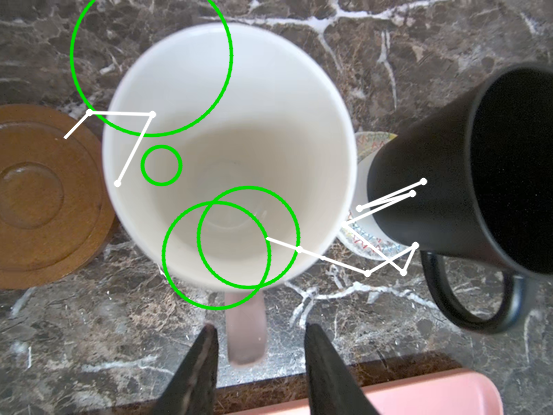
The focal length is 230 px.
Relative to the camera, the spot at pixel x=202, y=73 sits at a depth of 8.5 centimetres.
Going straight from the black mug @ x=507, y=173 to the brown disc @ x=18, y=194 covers 30.6 centimetres.
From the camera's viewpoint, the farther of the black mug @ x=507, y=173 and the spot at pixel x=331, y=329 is the spot at pixel x=331, y=329.
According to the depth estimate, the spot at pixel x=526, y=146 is 14.0 centimetres from the camera.
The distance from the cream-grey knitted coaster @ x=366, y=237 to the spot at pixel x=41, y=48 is 27.6 centimetres.
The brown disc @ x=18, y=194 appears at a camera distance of 13.9 centimetres.
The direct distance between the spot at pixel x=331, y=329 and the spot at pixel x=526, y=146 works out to 16.7 centimetres.
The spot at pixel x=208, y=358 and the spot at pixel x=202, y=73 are 9.4 centimetres apart.
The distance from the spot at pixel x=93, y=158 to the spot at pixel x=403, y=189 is 19.2 centimetres.
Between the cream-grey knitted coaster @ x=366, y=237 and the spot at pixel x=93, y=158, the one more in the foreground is the spot at pixel x=93, y=158.
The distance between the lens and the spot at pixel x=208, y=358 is 7.6 centimetres.
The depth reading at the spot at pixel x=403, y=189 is 13.0 centimetres.
